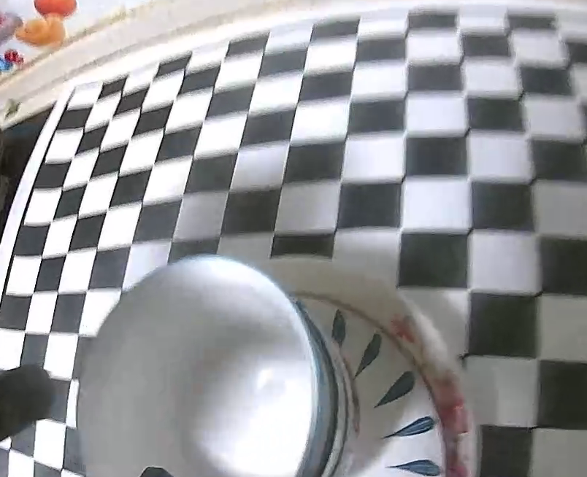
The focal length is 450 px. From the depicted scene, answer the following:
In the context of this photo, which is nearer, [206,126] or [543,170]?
[543,170]

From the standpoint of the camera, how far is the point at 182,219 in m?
0.36

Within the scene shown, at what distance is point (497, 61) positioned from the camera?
0.32 m

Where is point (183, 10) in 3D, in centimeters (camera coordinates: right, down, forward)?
(-12.6, -26.9, 46.0)

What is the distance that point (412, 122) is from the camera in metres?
0.32

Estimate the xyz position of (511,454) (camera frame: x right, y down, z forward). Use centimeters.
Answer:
(12.2, 11.5, 20.7)

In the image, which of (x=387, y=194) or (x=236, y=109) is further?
(x=236, y=109)

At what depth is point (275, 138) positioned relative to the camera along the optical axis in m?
0.36

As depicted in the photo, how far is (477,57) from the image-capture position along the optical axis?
0.33 m

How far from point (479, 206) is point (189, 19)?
1.279ft

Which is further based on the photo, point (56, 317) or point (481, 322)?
point (56, 317)

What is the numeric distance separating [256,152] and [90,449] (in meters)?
0.26

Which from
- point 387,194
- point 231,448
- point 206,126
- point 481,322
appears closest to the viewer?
point 231,448

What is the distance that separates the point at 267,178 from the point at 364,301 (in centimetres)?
15.0

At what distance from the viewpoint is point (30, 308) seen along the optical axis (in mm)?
398

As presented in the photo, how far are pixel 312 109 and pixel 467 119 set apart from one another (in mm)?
122

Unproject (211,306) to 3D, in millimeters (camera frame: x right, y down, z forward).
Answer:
(-37, 30, 197)

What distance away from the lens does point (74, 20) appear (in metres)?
0.49

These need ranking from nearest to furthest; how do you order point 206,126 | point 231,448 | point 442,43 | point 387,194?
1. point 231,448
2. point 387,194
3. point 442,43
4. point 206,126

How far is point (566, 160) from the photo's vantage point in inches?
10.56

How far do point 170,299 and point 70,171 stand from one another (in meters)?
0.34

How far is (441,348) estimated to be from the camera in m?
0.21

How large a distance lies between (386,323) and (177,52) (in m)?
0.40
